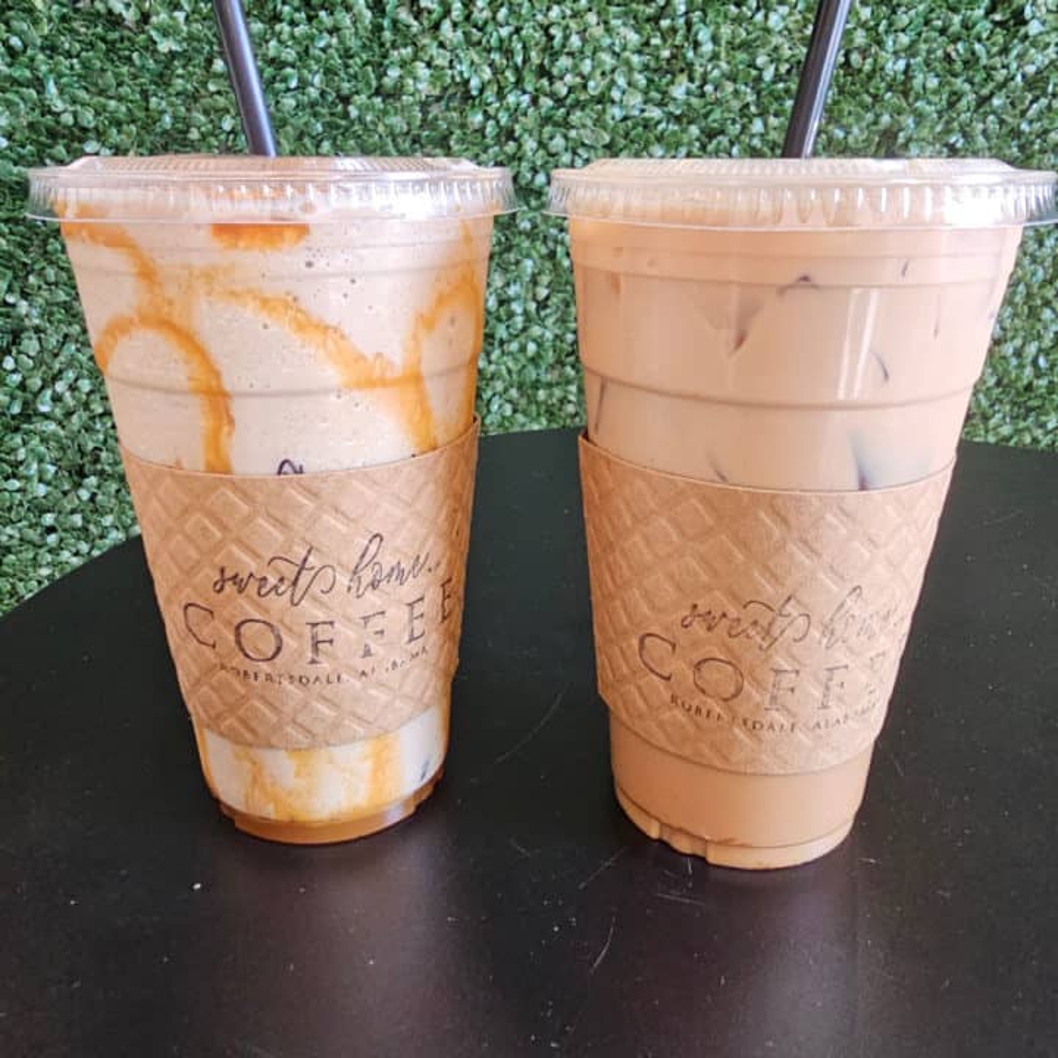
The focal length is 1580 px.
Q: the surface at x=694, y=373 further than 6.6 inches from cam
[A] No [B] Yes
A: B
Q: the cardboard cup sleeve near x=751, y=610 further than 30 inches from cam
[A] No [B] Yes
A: A
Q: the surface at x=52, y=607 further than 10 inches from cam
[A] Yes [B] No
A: A
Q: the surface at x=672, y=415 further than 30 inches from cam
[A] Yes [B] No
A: B
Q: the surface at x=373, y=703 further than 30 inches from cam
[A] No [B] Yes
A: A
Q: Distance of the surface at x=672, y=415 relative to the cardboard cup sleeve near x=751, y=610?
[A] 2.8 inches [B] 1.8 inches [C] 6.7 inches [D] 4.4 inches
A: B
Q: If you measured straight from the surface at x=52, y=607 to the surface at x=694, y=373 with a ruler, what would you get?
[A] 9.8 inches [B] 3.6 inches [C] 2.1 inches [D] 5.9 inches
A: A
